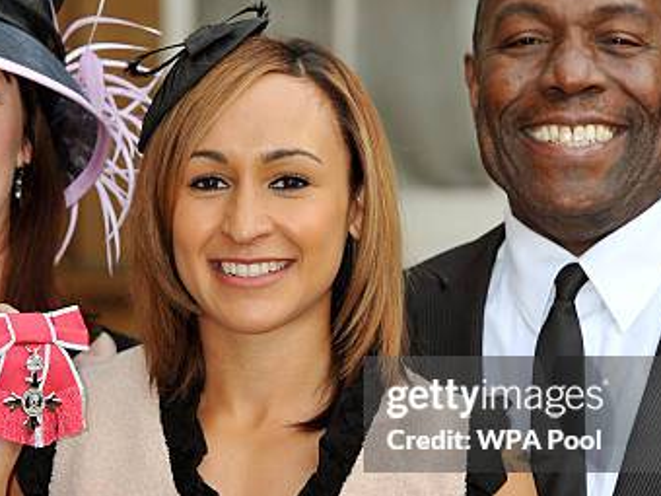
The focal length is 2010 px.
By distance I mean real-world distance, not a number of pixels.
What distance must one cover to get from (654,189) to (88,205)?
2.20 m

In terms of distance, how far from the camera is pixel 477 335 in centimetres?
294

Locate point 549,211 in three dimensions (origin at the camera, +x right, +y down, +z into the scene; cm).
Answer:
(32, -5, 295)

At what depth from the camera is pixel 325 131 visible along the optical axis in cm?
256

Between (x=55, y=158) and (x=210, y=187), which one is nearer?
(x=210, y=187)

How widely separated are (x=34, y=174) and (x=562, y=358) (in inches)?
33.5

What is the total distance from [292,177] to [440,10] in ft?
9.13

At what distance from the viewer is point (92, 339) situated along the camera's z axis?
3026 millimetres

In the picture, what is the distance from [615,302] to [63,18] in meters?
2.33

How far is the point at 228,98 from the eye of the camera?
253 centimetres

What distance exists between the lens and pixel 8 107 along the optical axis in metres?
2.95

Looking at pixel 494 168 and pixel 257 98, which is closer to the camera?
pixel 257 98

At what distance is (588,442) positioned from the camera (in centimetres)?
281

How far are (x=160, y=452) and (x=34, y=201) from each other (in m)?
0.63

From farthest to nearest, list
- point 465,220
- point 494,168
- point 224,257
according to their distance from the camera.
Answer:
point 465,220 → point 494,168 → point 224,257

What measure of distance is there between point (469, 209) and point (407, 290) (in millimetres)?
2230

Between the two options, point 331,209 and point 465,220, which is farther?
point 465,220

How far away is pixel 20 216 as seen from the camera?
3058 millimetres

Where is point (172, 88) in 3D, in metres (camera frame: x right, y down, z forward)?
(-0.20, -0.20, 2.58)

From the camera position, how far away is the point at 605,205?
293 cm

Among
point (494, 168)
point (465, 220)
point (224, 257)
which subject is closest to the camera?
point (224, 257)

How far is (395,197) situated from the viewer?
262cm

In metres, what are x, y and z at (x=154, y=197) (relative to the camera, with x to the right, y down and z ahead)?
(-0.23, -0.07, 2.59)
